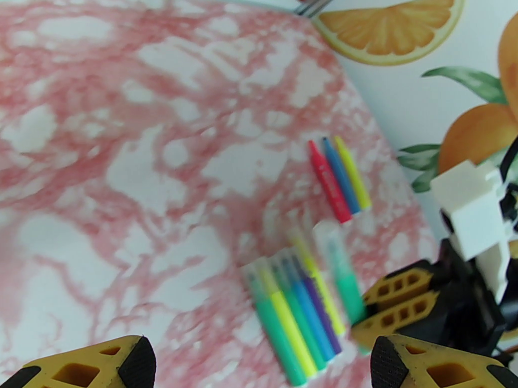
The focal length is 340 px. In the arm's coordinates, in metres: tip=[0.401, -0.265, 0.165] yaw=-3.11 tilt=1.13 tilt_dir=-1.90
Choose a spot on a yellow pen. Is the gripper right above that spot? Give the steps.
Yellow pen: pixel (346, 157)
Where the gripper would land: (109, 349)
Offset right in the picture ≈ 0.285 m
Offset up in the picture ≈ 0.273 m
Picture right, in the arm's axes = (cos(yaw), sin(yaw)) = (cos(-3.11), sin(-3.11)) = (-1.000, -0.032)
Picture up, in the arm's axes = (-sin(yaw), cos(yaw)) = (0.032, -1.000)
Move = offset right × picture right + offset up × picture up = 0.285 × (-1.000, -0.032) + 0.273 × (0.032, -1.000) = (-0.276, -0.282) m
Goal = tip + move = (0.401, -0.265) + (-0.276, -0.282) = (0.125, -0.547) m
Length of the move = √((-0.276)² + (-0.282)²) = 0.395 m
Lined up (within 0.02 m)? 0.395 ≥ 0.02, so no
